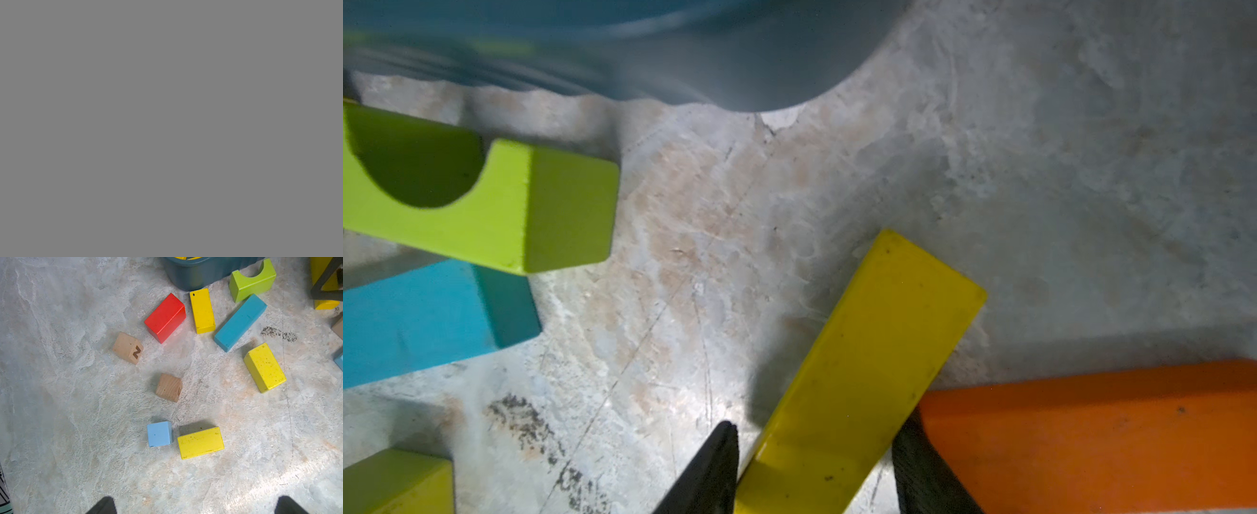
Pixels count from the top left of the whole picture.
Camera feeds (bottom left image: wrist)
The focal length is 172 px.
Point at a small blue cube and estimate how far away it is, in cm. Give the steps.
Position in the image: (159, 434)
Endpoints: (147, 434), (171, 432)
Apparent size = √((171 − 147)² + (434 − 432)²) = 24 px
Actual size ≈ 3.2 cm
Depth = focal length × actual size ÷ apparent size = 172 × 3.2 ÷ 24 = 22.9 cm
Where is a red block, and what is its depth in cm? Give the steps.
Position in the image: (165, 318)
Endpoints: (151, 334), (181, 302)
Apparent size = √((181 − 151)² + (334 − 302)²) = 44 px
Actual size ≈ 6.1 cm
Depth = focal length × actual size ÷ apparent size = 172 × 6.1 ÷ 44 = 23.8 cm
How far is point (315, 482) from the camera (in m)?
0.245
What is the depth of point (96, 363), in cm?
27.5
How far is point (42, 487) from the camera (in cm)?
25.7
